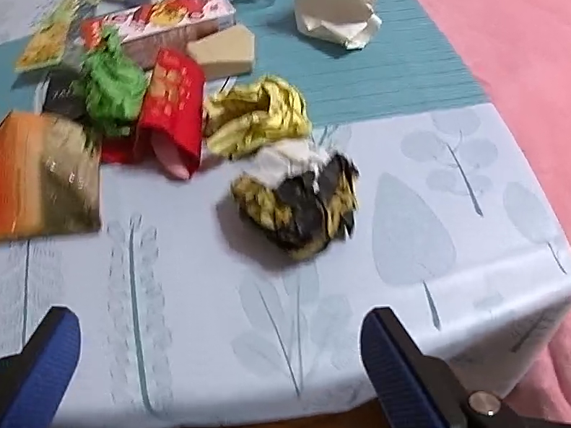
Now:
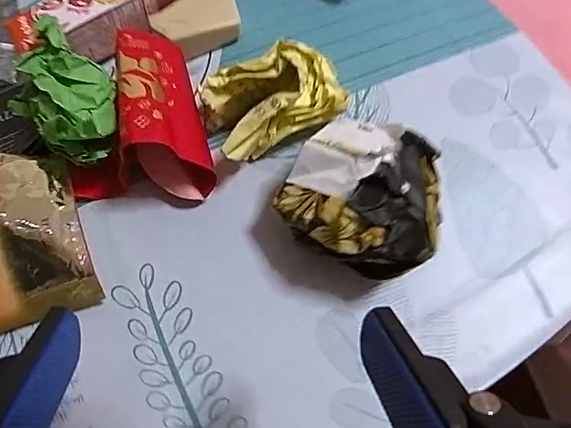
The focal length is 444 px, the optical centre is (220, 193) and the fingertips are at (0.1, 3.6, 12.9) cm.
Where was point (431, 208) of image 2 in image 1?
[334, 206]
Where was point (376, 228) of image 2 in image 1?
[285, 208]
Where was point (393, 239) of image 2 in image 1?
[298, 221]
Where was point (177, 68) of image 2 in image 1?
[194, 83]
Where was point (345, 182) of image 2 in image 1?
[278, 177]
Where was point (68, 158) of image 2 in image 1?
[103, 130]
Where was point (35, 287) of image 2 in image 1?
[54, 212]
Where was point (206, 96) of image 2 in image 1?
[208, 107]
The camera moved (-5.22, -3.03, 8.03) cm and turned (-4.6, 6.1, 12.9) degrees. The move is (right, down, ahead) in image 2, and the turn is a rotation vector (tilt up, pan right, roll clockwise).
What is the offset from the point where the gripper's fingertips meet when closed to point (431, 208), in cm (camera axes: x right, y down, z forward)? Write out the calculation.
Match in image 1: (334, 206)
Lens distortion: too large to triangulate
Estimated depth ≈ 17.1 cm
Right of the camera ≈ 8.8 cm
Down from the camera ≈ 0.6 cm
From the fingertips = (right, down, depth) - fingertips = (8.8, 0.6, 17.1) - (0.1, 3.6, 12.9) = (8.7, -3.0, 4.2) cm
Between the fingers? no
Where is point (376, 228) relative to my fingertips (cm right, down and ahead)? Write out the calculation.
Match in image 1: (285, 208)
Lens distortion: small
With the camera's turn undone = (285, 208) rotated by (4.6, -6.1, -12.9) degrees = (235, 163)
Shift in x = 235 - 376 = -141 px
Pixels from centre = 235 - 220 = 15 px
Depth = (focal length · move right - pixels from centre · move ahead) / shift = (444 · (-5.22) - 15 · 8.03) / (-141) = (-2317.68 - 120.45) / (-141) = -2438.13 / (-141) = 17.3 cm
Right of the camera ≈ 6.3 cm
Down from the camera ≈ 1.4 cm
From the fingertips = (right, down, depth) - fingertips = (6.3, 1.4, 17.3) - (0.1, 3.6, 12.9) = (6.2, -2.2, 4.4) cm
Between the fingers? no
